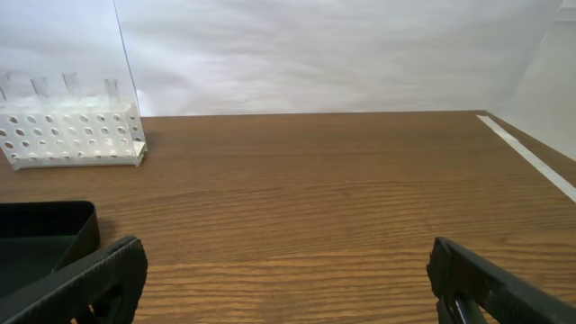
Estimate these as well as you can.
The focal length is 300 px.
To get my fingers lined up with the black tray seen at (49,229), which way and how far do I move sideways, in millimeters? Probably 270 mm left.
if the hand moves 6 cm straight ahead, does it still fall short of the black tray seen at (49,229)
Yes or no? Yes.
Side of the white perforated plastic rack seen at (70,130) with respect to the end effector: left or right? For the white perforated plastic rack seen at (70,130), it's left.
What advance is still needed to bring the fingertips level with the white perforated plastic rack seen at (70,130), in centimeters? Roughly 28.1 cm.
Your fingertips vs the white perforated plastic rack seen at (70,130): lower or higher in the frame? In the frame, the fingertips appear lower than the white perforated plastic rack seen at (70,130).
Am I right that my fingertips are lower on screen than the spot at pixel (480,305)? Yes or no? No.
